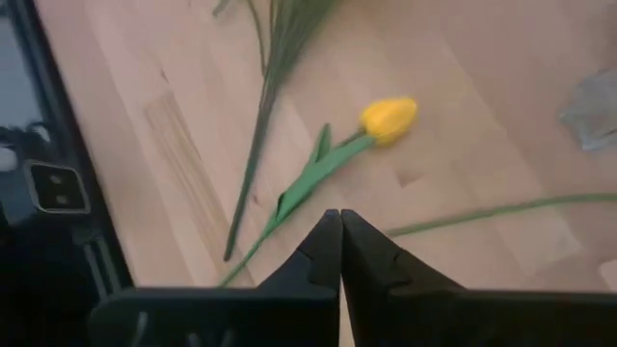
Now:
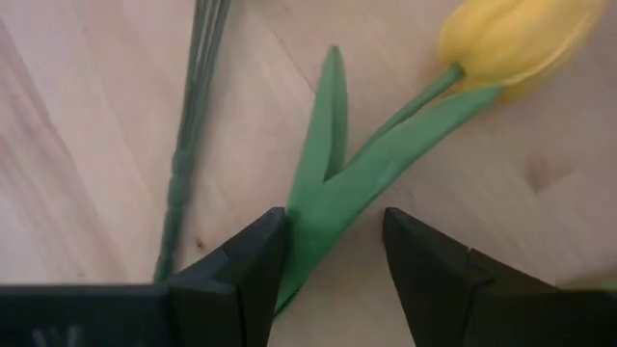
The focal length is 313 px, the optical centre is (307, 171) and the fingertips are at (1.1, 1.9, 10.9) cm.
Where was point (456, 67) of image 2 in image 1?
[363, 128]
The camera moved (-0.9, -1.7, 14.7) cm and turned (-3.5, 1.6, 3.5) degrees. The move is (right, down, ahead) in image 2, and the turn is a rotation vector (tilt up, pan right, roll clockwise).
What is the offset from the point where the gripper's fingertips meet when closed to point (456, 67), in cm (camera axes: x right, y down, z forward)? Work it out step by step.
In image 1: (363, 128)
Lens distortion: small
Corrected for the turn = (363, 128) rotated by (3.5, -1.6, -3.5) degrees = (351, 105)
Shift in x = 351 - 456 = -105 px
Pixels from centre = 351 - 307 = 44 px
Depth = (focal length * move right - pixels from centre * move ahead) / shift = (313 * (-0.9) - 44 * 14.7) / (-105) = (-281.7 - 646.8) / (-105) = -928.5 / (-105) = 8.8 cm
Right of the camera = (x - centre x) * depth / focal length = (456 - 307) * 8.8 / 313 = 4.2 cm
Down from the camera = (y - centre y) * depth / focal length = (67 - 171) * 8.8 / 313 = -2.9 cm
Offset = (right, down, depth) - fingertips = (4.2, -2.9, 8.8) - (1.1, 1.9, 10.9) = (3.1, -4.8, -2.1) cm
Between the fingers? no
